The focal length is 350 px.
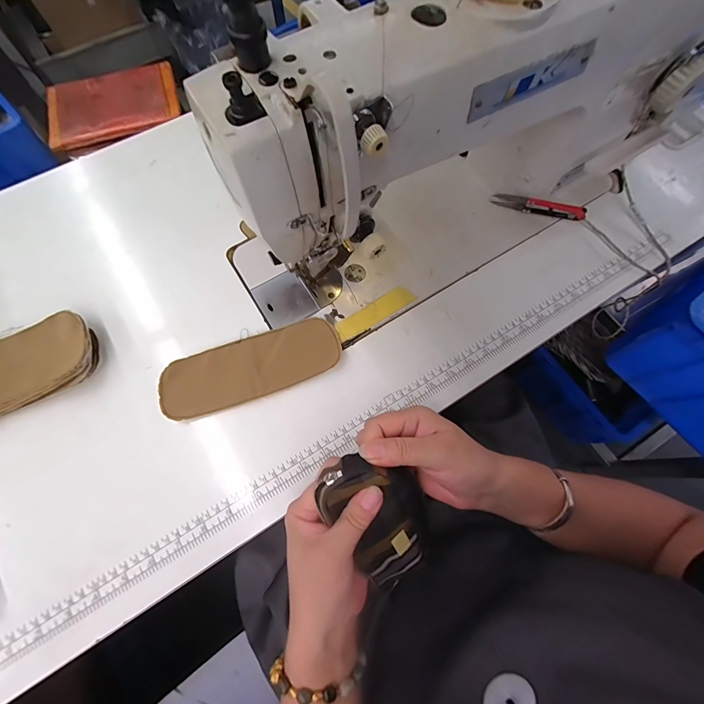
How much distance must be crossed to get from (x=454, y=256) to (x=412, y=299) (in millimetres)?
83

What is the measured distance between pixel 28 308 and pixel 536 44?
1.763 feet

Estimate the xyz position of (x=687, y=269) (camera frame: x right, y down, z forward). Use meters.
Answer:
(0.688, -0.169, 0.708)

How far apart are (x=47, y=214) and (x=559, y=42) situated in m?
0.564

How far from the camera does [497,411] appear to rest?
0.504 meters

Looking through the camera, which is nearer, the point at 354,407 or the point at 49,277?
the point at 354,407

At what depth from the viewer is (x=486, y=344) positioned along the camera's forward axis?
380 mm

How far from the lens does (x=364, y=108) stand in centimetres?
19.8

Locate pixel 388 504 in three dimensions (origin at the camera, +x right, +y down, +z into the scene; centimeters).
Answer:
(2.9, 11.9, 27.1)

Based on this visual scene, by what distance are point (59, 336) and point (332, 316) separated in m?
0.285

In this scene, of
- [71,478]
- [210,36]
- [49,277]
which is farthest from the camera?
[210,36]

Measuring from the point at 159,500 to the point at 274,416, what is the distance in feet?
0.425

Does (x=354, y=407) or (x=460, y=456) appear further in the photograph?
(x=354, y=407)

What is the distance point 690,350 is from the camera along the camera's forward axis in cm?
48.7

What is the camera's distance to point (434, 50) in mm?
207

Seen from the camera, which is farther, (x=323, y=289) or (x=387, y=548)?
(x=323, y=289)

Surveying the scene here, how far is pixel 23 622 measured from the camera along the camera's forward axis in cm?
29.9

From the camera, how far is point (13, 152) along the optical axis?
85.9 centimetres

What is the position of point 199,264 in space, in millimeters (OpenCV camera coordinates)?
(-183, -106, 417)

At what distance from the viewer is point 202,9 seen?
1239mm

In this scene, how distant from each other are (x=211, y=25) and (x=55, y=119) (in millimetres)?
646

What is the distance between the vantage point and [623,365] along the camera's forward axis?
2.035 ft

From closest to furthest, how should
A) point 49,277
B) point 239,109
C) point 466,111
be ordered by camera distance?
point 239,109
point 466,111
point 49,277
